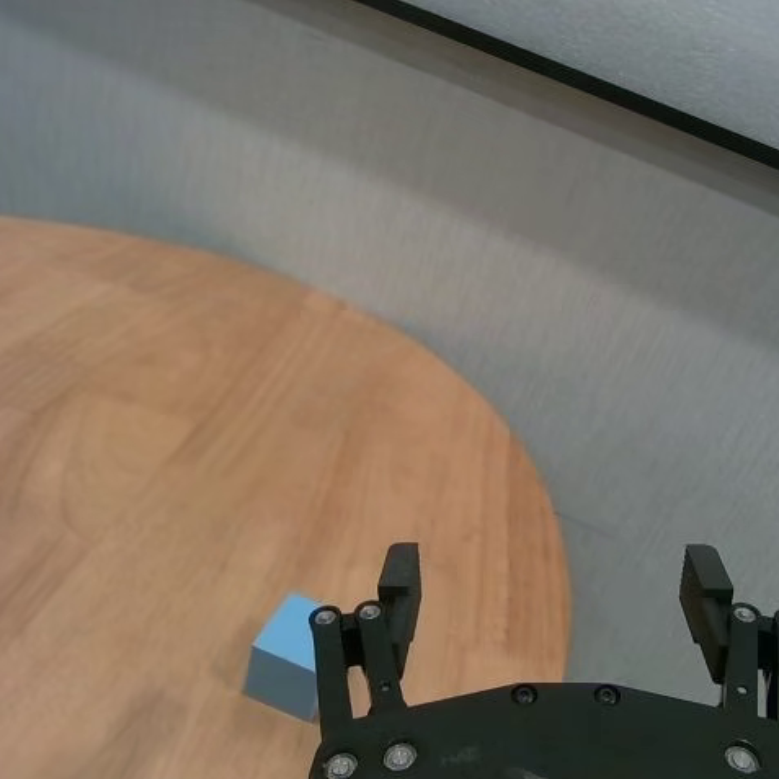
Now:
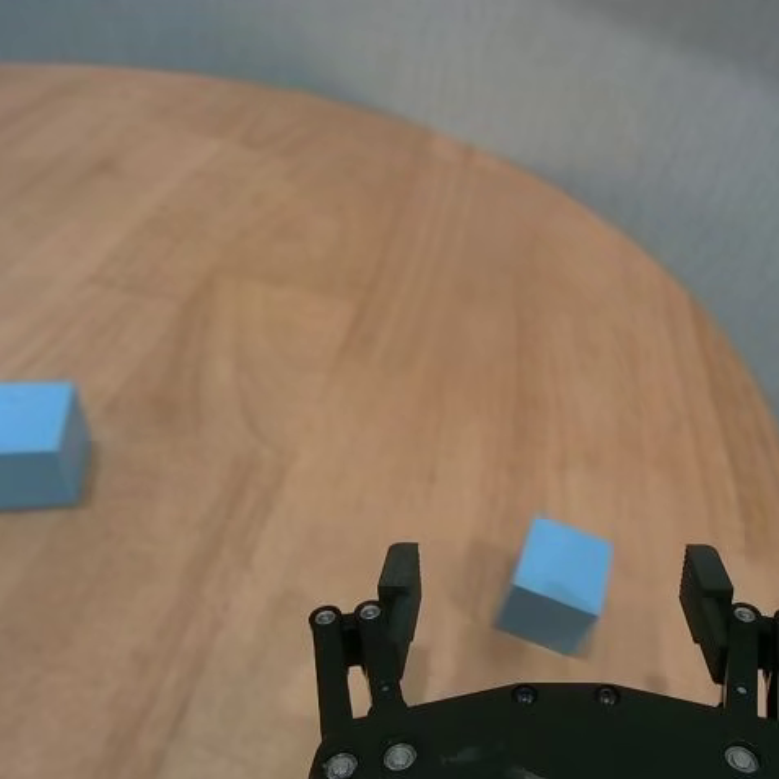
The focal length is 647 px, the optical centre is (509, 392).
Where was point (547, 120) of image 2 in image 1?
[407, 284]
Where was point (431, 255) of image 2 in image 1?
[279, 387]
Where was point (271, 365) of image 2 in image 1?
[101, 466]
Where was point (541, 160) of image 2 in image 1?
[403, 317]
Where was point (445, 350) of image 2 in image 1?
[268, 464]
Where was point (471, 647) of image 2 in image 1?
[216, 709]
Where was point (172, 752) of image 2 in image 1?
out of view
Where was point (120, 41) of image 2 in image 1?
[47, 199]
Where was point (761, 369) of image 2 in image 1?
[599, 506]
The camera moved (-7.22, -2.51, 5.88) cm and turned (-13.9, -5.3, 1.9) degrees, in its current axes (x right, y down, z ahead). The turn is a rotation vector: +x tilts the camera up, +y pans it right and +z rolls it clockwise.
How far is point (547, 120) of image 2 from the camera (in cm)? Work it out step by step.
In image 1: (407, 284)
Lens distortion: small
Without the rotation = (407, 284) rotated by (13.9, 5.3, -1.9) degrees = (456, 117)
Disparity in x = 456 − 547 = -91 px
Pixels from centre = 456 − 509 = -53 px
Depth = (focal length × move right − pixels from centre × move ahead) / disparity = (647 × (-7.22) − (-53) × 5.88) / (-91) = (-4671.34 − (-311.64)) / (-91) = -4359.7 / (-91) = 47.9 cm
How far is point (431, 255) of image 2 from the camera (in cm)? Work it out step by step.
In image 1: (279, 387)
Lens distortion: small
Without the rotation = (279, 387) rotated by (13.9, 5.3, -1.9) degrees = (336, 236)
Disparity in x = 336 − 431 = -95 px
Pixels from centre = 336 − 509 = -173 px
Depth = (focal length × move right − pixels from centre × move ahead) / disparity = (647 × (-7.22) − (-173) × 5.88) / (-95) = (-4671.34 − (-1017.24)) / (-95) = -3654.1 / (-95) = 38.5 cm
